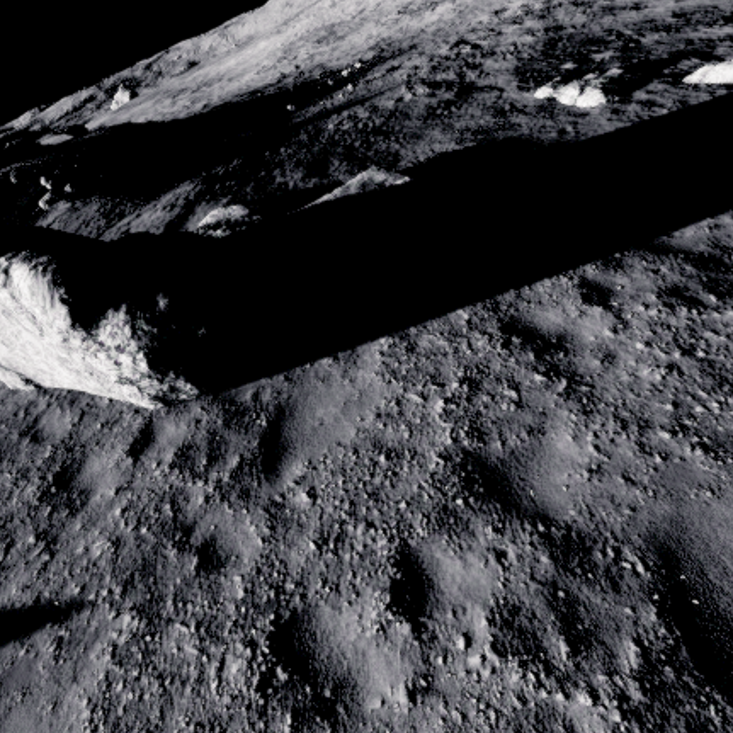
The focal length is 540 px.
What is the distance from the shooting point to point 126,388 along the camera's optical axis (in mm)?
7013

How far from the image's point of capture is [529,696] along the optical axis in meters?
3.54

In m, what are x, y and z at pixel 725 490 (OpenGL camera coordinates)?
(2.72, -0.94, -4.18)

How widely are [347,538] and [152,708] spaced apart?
197cm

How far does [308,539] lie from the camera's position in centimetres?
498

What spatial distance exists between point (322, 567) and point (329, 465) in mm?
1148

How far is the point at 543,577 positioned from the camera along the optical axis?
161 inches

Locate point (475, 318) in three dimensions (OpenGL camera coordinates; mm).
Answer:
(1352, 599, -6803)

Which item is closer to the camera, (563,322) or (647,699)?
(647,699)

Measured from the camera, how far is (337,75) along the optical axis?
2713cm

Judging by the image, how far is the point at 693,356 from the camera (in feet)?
17.4

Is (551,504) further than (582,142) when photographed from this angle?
No

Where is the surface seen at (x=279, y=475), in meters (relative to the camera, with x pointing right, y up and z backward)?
(-0.92, -1.14, -5.72)

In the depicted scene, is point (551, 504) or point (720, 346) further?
point (720, 346)

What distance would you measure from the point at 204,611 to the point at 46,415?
494 cm

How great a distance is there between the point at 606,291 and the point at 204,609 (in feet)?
17.9

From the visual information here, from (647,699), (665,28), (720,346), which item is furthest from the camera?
(665,28)

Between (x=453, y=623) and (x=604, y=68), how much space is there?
14.1 meters

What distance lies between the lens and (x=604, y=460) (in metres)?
4.70

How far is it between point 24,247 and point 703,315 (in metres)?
8.29

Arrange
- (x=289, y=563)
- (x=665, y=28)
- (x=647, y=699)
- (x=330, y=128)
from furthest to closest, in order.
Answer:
(x=330, y=128) → (x=665, y=28) → (x=289, y=563) → (x=647, y=699)

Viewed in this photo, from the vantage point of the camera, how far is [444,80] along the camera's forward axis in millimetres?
18041

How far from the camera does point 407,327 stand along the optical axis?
7.09 meters
